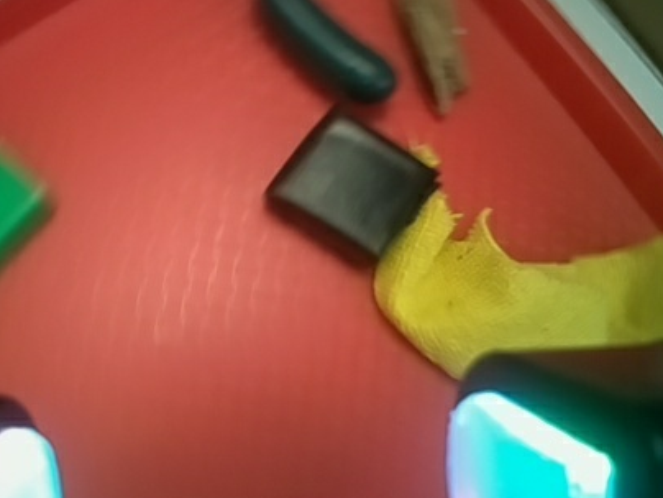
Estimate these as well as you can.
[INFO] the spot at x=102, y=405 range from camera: 0.184 m
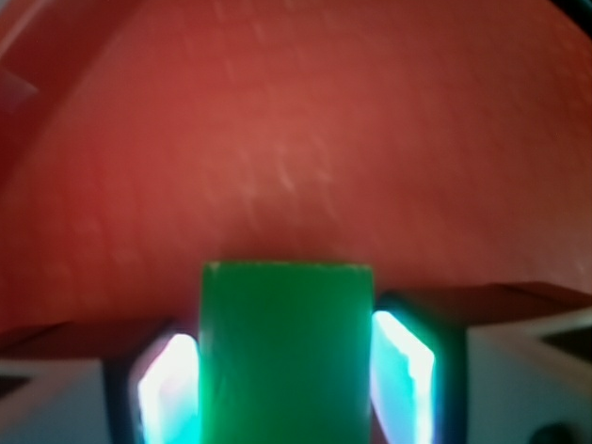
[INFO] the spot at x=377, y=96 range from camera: 0.109 m
